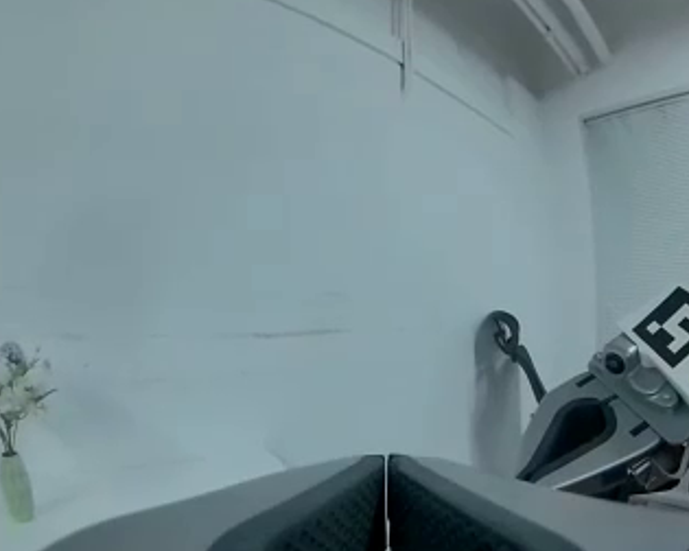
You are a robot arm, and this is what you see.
What's the distance to the point at (526, 272) from the camera position?
190 cm.
Are the camera and the point at (589, 189) separated by more than 400 cm? Return a boolean.
False
How much distance separates the camera from the point at (600, 99)?
194 cm.
Measure the point at (471, 143) to the point at (504, 307), straight line.
95 cm.
Give the depth of the point at (534, 374) relative to the camera.
149 cm.
For the point at (504, 307) and the point at (423, 108), how much farther from the camera is the first?
23 cm.
Kindly provide the distance between the point at (600, 99) and the point at (589, 189).
75 cm.
